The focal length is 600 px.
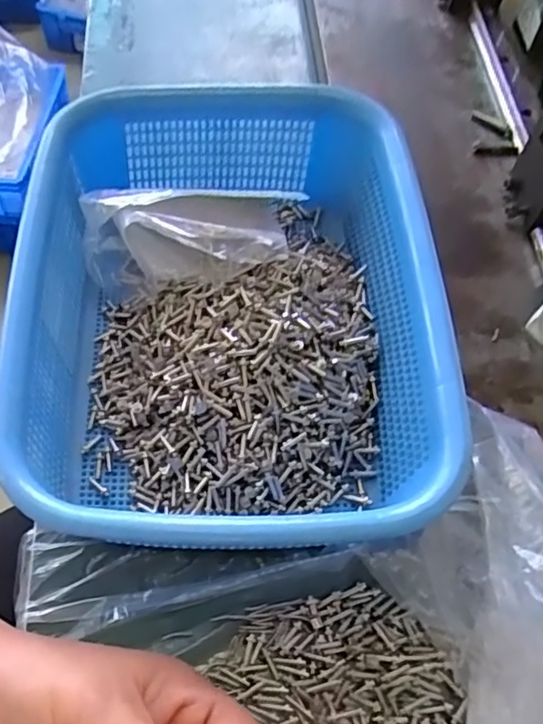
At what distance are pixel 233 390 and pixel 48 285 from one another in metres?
0.115

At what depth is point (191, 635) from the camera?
10.45 inches

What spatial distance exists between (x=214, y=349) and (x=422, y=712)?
7.93 inches

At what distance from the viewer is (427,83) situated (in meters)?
0.517

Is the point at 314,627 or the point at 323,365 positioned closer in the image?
the point at 314,627

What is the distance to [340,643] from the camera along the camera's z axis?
272 mm

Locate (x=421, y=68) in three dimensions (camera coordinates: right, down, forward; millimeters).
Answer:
(104, -208, 527)

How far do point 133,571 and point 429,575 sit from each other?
145mm

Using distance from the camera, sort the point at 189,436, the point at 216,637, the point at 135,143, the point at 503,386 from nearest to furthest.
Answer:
the point at 216,637, the point at 189,436, the point at 503,386, the point at 135,143

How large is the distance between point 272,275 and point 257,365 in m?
0.066

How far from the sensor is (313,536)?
0.774 feet

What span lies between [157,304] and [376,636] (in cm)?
21.8

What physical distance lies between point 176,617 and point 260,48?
484mm

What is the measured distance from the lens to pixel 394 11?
1.874ft

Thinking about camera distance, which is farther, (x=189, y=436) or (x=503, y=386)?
(x=503, y=386)

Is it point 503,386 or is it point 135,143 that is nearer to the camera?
point 503,386

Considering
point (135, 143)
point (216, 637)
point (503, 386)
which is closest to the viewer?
point (216, 637)

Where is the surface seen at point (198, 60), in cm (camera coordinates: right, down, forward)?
(-6.9, -24.3, 56.1)

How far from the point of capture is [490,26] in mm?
552

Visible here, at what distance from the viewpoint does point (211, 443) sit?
1.004 feet

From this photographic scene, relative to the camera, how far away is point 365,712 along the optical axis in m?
0.253

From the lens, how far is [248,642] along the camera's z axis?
268 mm

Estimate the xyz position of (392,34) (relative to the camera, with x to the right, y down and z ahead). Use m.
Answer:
(0.084, -0.242, 0.548)
